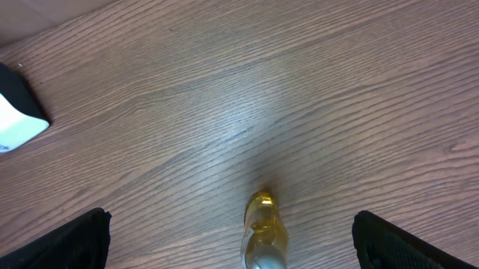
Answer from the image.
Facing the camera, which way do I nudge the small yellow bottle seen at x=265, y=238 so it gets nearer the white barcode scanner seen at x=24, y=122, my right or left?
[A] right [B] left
A
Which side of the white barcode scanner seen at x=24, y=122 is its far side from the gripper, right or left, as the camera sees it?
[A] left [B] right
A
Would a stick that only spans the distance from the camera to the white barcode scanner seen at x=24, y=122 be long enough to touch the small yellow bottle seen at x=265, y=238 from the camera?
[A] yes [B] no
A
